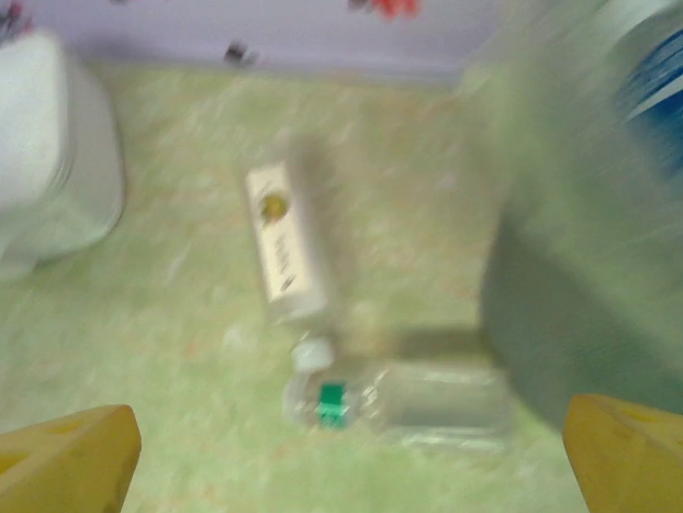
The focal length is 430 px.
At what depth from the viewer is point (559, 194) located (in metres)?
0.12

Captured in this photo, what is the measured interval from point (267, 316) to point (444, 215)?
18.9 cm

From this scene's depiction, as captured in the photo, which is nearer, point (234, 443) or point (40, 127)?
point (234, 443)

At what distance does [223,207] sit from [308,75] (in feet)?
0.62

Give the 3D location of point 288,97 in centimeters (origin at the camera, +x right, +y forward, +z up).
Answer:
(-6.1, 48.7, 18.2)

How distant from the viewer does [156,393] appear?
0.37 m

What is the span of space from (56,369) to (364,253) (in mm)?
306

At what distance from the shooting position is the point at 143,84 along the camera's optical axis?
527mm

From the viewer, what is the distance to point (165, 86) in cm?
52.0

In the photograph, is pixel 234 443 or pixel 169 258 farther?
pixel 169 258

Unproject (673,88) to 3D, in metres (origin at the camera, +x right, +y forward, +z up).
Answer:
(0.122, 0.155, 0.062)

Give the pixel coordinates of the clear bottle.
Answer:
(416, 402)

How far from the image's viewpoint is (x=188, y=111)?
499mm

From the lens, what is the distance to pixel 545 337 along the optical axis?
0.708 feet

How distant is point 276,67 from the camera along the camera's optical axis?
51.7cm

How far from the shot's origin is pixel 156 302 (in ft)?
1.34

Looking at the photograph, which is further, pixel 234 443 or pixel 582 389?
pixel 234 443

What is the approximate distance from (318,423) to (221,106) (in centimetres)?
36.9
